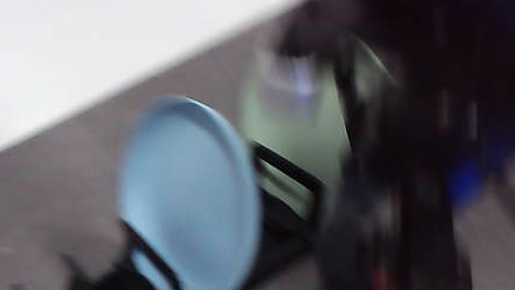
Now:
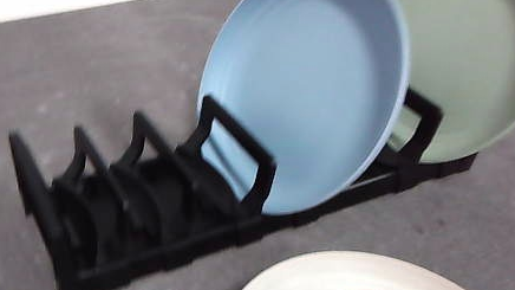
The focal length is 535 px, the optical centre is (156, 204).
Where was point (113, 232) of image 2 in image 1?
out of view
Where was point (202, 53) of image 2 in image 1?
hidden
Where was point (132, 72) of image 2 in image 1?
[79, 190]
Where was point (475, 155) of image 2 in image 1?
hidden
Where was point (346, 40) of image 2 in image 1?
[213, 159]
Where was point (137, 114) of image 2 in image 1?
[65, 256]
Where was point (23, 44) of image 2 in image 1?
out of view
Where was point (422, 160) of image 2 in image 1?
[323, 226]
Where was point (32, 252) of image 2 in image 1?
out of view
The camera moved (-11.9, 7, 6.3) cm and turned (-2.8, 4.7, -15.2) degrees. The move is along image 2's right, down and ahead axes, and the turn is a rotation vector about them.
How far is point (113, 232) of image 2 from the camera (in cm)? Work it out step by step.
Same point in image 1: out of view, so can't triangulate
Depth ≈ 41.2 cm
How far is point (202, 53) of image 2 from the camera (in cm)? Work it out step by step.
Same point in image 1: hidden, so can't triangulate
Depth ≈ 68.0 cm
